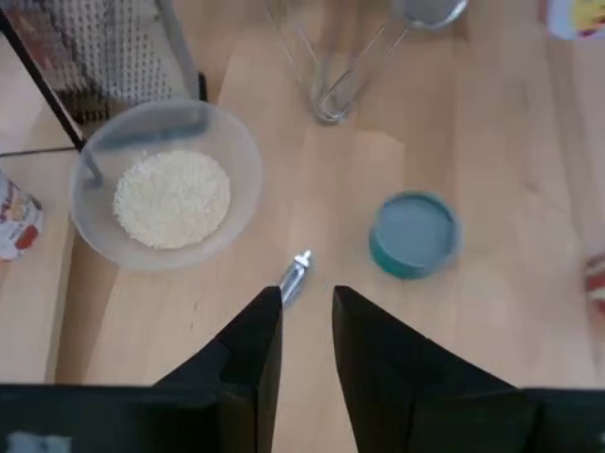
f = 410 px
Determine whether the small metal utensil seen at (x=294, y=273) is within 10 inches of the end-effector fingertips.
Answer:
yes
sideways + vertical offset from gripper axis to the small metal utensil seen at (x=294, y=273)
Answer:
right by 0.4 inches; down by 3.4 inches
